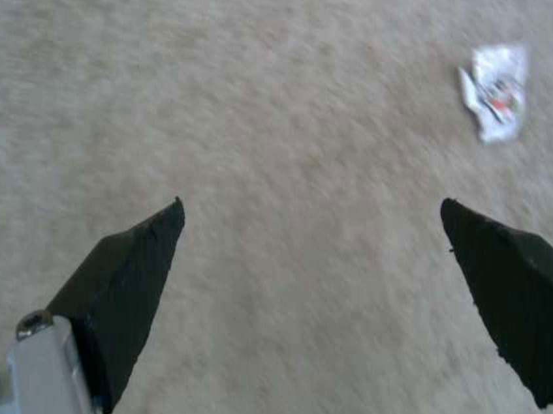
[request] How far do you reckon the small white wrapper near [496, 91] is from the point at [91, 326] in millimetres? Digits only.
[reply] 412
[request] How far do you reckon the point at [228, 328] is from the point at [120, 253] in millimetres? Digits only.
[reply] 171
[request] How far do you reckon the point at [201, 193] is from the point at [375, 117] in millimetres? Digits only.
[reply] 179
